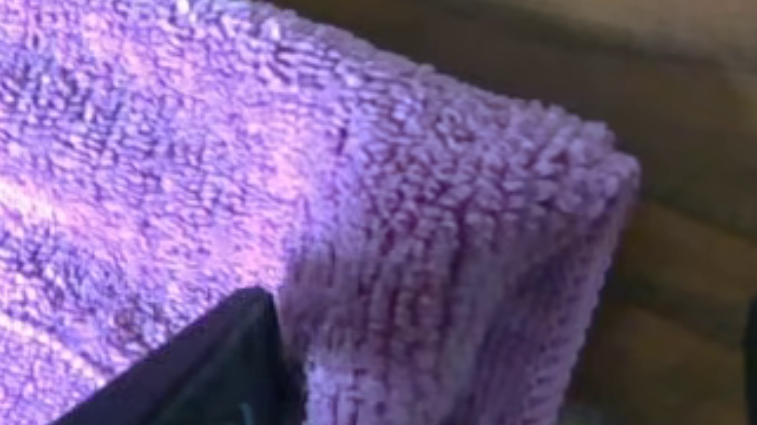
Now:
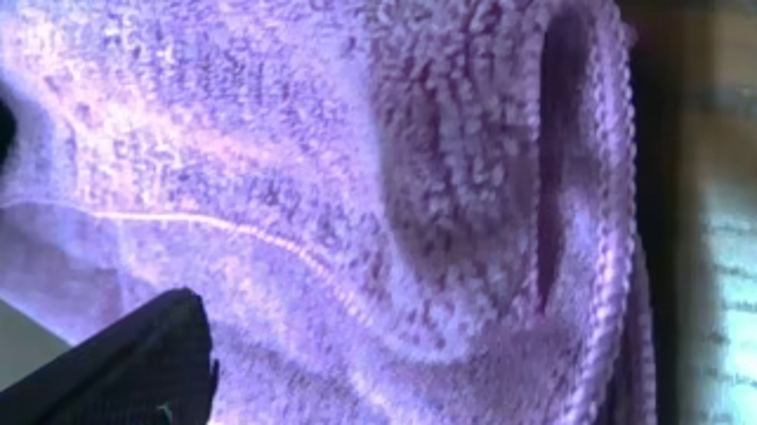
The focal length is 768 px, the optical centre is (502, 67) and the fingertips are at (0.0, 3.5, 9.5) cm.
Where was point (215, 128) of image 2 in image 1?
out of view
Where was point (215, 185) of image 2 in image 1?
out of view
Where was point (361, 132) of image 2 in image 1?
[263, 231]
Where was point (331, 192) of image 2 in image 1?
[149, 284]
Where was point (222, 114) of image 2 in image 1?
[23, 148]
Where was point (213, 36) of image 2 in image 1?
[49, 46]
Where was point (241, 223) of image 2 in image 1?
out of view
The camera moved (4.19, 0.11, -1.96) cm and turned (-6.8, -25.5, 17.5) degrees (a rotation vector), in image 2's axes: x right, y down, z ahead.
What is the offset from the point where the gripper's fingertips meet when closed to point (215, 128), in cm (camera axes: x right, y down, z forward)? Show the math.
In image 1: out of view, so can't triangulate
Depth: about 16.8 cm
Right of the camera = (x - centre x) * depth / focal length = (215 - 502) * 16.8 / 768 = -6.3 cm
Down from the camera = (y - centre y) * depth / focal length = (128 - 67) * 16.8 / 768 = 1.3 cm
Offset = (right, down, depth) - fingertips = (-6.3, 1.3, 16.8) - (0.0, 3.5, 9.5) = (-6.3, -2.2, 7.3) cm
Would closing now pinch that exact spot? no
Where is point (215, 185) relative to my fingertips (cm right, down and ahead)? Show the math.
In image 1: out of view, so can't triangulate
Depth: about 17.6 cm
Right of the camera = (x - centre x) * depth / focal length = (215 - 502) * 17.6 / 768 = -6.6 cm
Down from the camera = (y - centre y) * depth / focal length = (185 - 67) * 17.6 / 768 = 2.7 cm
Offset = (right, down, depth) - fingertips = (-6.6, 2.7, 17.6) - (0.0, 3.5, 9.5) = (-6.6, -0.8, 8.1) cm
Would closing now pinch that exact spot? no
